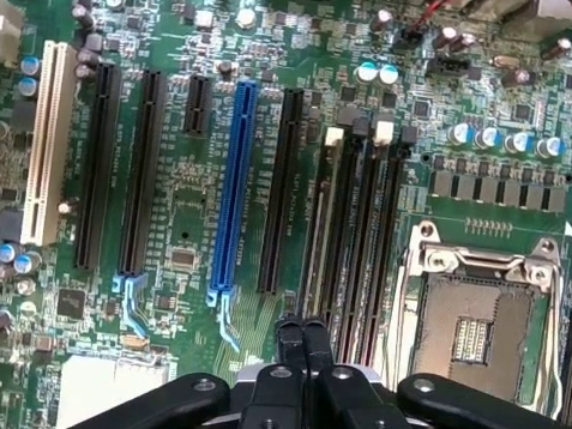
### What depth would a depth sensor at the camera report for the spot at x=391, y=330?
21.6 cm

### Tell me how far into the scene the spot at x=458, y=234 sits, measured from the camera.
21.7 cm

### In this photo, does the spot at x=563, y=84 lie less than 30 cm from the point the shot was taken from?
yes

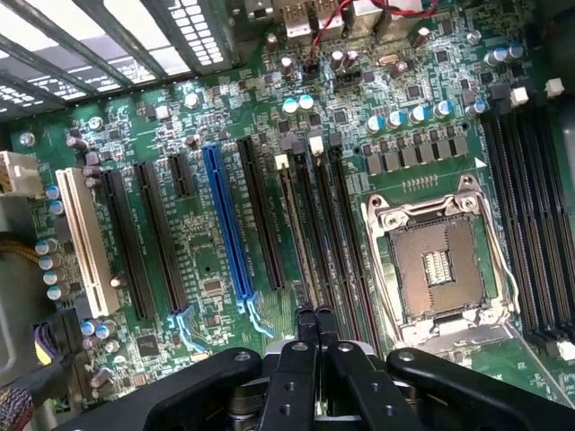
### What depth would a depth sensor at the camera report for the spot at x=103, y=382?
20.9 cm

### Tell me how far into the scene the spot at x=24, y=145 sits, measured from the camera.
20.7 cm

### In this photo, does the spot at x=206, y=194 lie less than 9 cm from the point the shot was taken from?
no

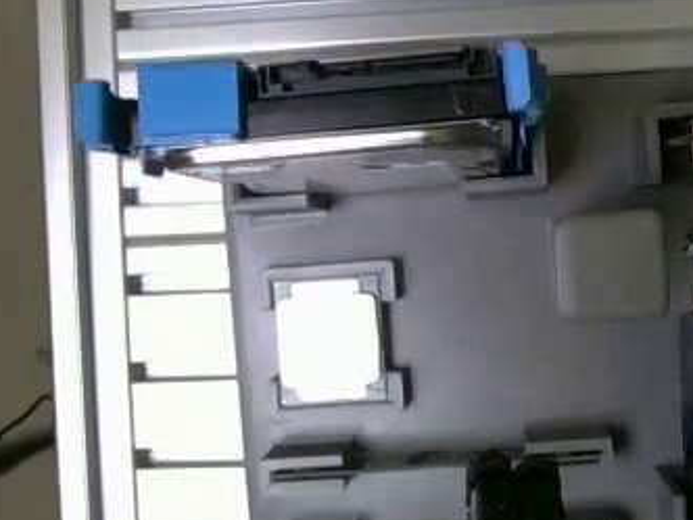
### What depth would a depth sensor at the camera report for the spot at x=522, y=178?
30.8 cm

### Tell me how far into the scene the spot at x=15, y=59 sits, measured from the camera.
129.1 cm

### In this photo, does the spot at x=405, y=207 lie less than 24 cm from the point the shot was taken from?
no

